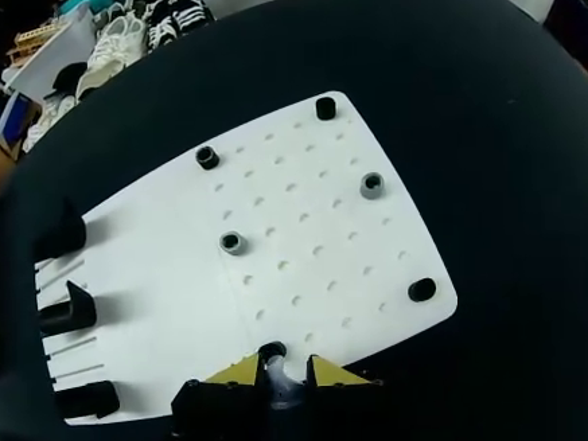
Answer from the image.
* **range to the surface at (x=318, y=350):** 131mm
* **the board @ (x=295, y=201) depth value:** 158mm
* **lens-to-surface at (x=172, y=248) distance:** 160mm
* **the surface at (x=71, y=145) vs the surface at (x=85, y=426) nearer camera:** the surface at (x=85, y=426)
